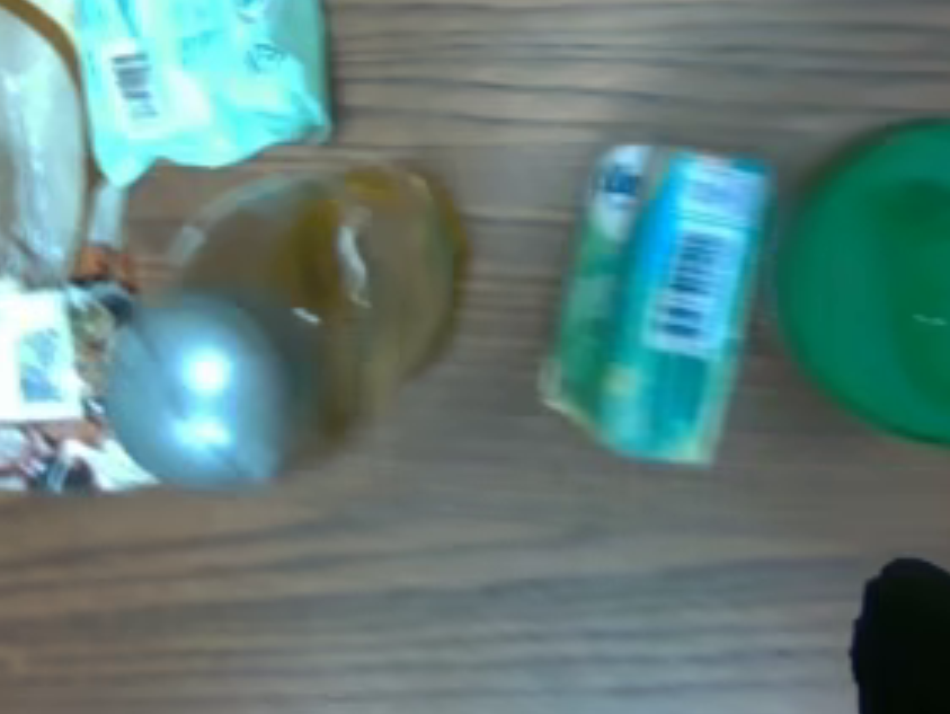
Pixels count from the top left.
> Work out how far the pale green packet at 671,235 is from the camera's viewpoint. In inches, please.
~10.2 in.
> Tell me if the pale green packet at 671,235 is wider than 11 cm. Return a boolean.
False
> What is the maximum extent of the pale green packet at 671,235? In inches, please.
~2.9 in.
